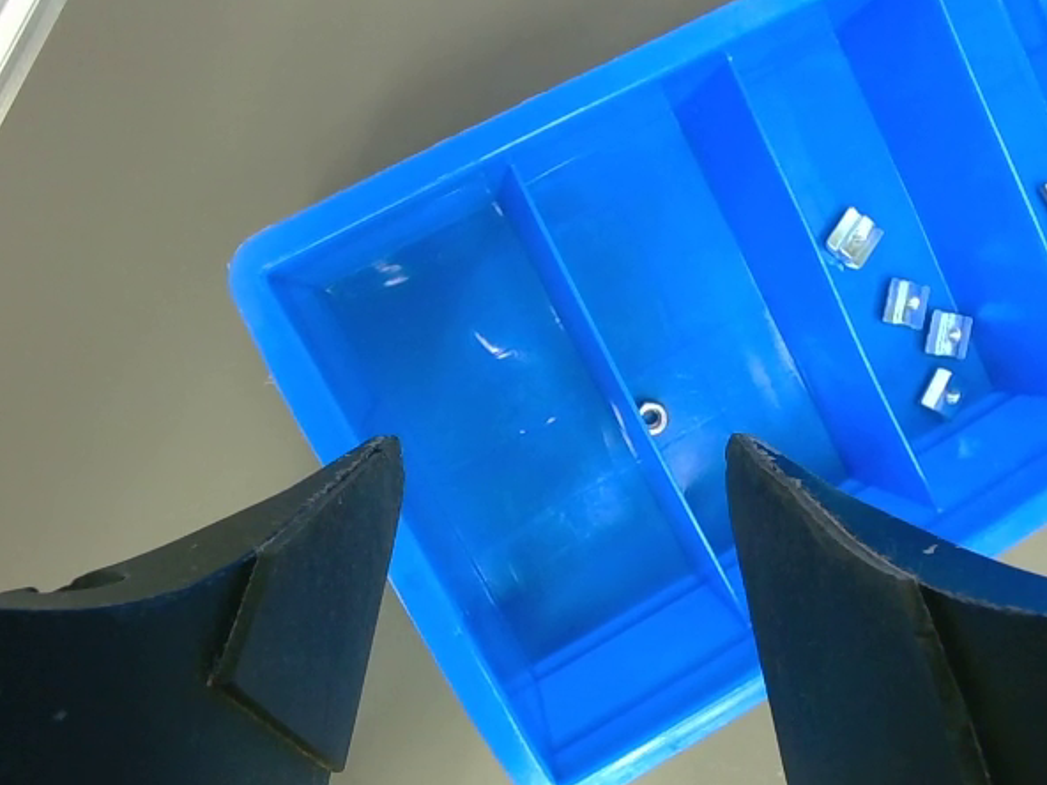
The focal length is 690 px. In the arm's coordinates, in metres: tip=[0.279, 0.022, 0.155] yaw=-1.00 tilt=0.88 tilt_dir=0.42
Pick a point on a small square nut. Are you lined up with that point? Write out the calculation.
Small square nut: at (853, 239)
Going straight down, the gripper lands at: (507, 410)
Error right in the picture ≈ 0.148 m
Error up in the picture ≈ 0.073 m
Picture right, in the arm's axes = (cos(yaw), sin(yaw)) = (cos(-1.00), sin(-1.00)) = (0.540, -0.841)
Picture up, in the arm's axes = (-sin(yaw), cos(yaw)) = (0.841, 0.540)
Move = error right · picture right + error up · picture up = 0.148 · (0.540, -0.841) + 0.073 · (0.841, 0.540) = (0.141, -0.085) m
New position = tip + move = (0.279, 0.022) + (0.141, -0.085) = (0.420, -0.063) m
Distance to move = √(0.141² + (-0.085)²) = 0.165 m
Lined up (within 0.02 m)? 0.165 ≥ 0.02, so no
